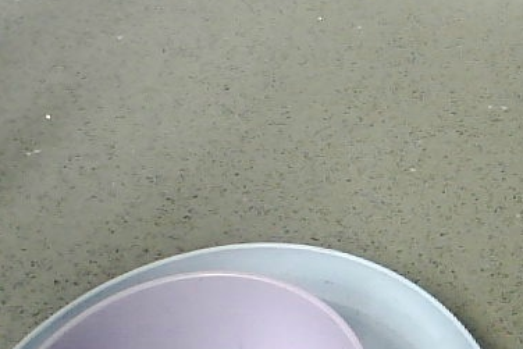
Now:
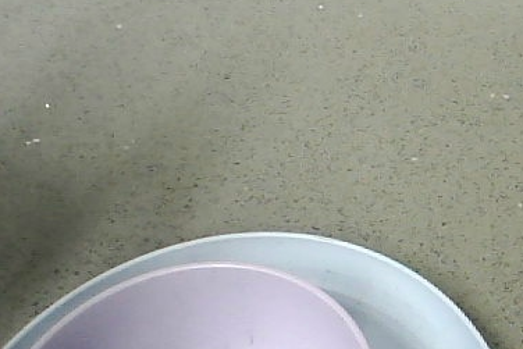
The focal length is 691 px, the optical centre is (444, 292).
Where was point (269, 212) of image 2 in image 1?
[268, 222]
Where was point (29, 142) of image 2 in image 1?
[30, 153]
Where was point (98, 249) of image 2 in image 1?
[97, 260]
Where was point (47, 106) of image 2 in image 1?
[48, 117]
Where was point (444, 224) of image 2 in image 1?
[442, 235]
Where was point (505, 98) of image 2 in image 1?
[503, 109]
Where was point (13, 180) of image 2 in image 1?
[13, 190]
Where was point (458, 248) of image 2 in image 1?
[456, 258]
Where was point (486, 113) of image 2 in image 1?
[484, 124]
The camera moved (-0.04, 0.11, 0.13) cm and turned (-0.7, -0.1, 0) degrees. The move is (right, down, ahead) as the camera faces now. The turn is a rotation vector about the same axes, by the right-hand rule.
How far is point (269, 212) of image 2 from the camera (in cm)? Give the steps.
In image 1: (268, 222)
Lens distortion: small
With the camera's turn undone = (268, 222) rotated by (0.7, 0.1, 0) degrees = (269, 213)
Parallax in y = 213 - 212 = 1 px, too small to triangulate
Estimated depth ≈ 38.1 cm
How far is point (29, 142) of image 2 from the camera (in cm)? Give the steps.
In image 1: (30, 153)
Lens distortion: small
With the camera's turn undone = (30, 153) rotated by (0.7, 0.1, 0) degrees = (31, 144)
Parallax in x = 31 - 29 = 2 px, too small to triangulate
Estimated depth ≈ 41.0 cm
